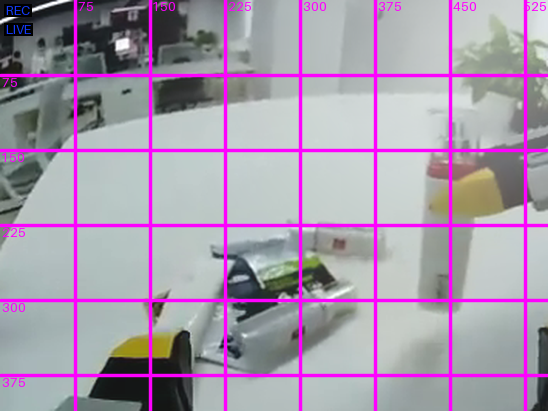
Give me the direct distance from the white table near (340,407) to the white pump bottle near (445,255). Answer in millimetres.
146 millimetres.

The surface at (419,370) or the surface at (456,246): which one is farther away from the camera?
The surface at (419,370).

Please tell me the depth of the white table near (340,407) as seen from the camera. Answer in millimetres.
220 millimetres.

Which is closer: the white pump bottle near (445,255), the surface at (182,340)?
The surface at (182,340).

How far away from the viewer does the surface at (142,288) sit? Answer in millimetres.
354 millimetres.

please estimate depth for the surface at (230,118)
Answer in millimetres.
959 millimetres.

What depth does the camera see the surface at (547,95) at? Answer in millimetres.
716 millimetres.

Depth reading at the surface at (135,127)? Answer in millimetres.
951 millimetres.

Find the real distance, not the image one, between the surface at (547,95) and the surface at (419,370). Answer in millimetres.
1000 millimetres.

